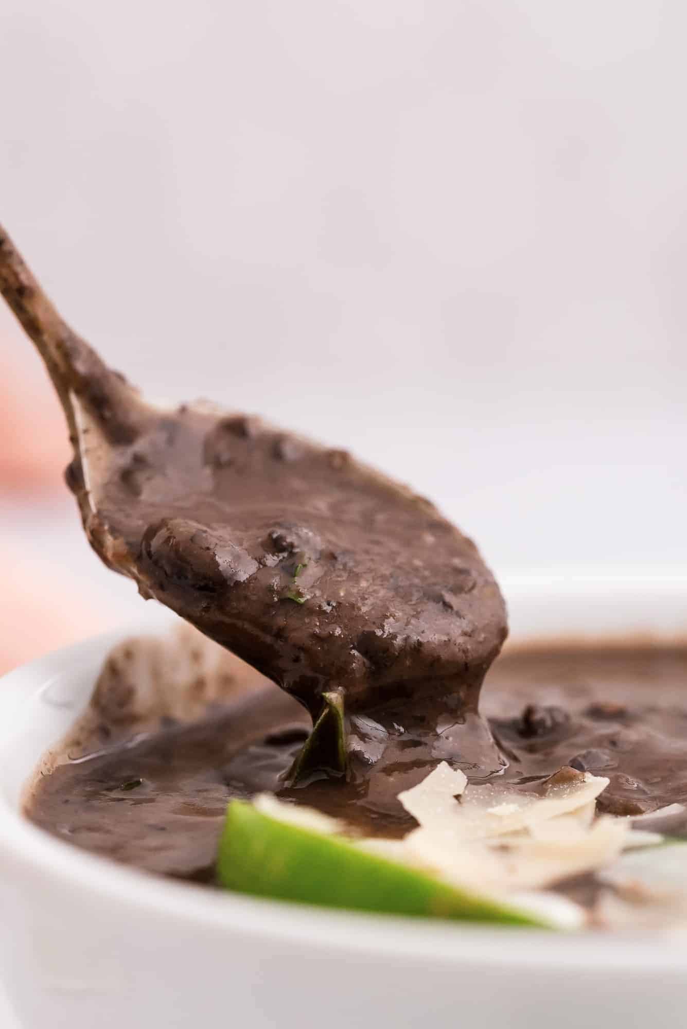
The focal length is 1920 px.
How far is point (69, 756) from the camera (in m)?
0.302
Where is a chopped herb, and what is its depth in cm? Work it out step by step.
Location: (323, 744)
Opposite edges: (303, 783), (342, 690)
Apparent size = sqrt((342 - 303)**2 + (783 - 690)**2) = 101 px
True size ~ 1.5 cm
Depth = focal length * true size / apparent size = 1920 * 1.5 / 101 = 28.5 cm
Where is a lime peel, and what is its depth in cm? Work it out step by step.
Location: (353, 874)
Opposite edges: (220, 844), (578, 924)
Apparent size = sqrt((578 - 220)**2 + (924 - 844)**2) = 367 px
True size ~ 4.3 cm
Depth = focal length * true size / apparent size = 1920 * 4.3 / 367 = 22.5 cm
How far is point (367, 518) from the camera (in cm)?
31.6
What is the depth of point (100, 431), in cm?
31.6
